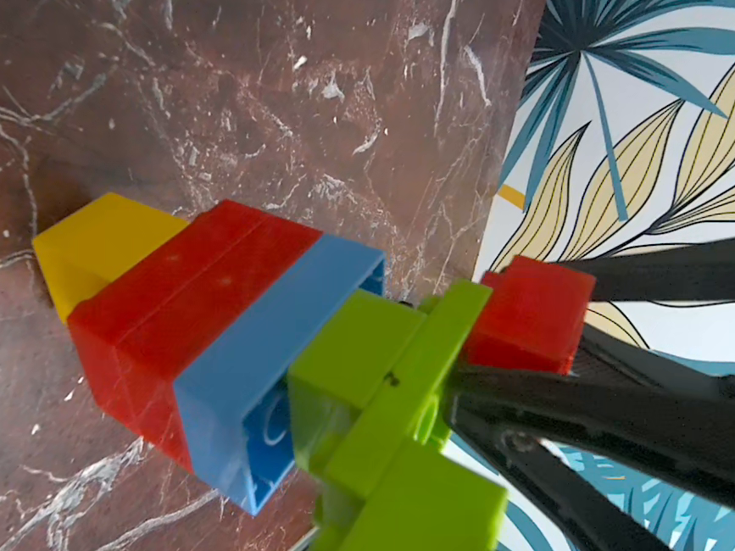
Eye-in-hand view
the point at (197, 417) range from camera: 12.1cm
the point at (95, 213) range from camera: 16.9cm
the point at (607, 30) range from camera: 73.0cm
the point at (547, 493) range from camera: 14.0cm
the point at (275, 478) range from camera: 13.0cm
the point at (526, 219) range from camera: 77.4cm
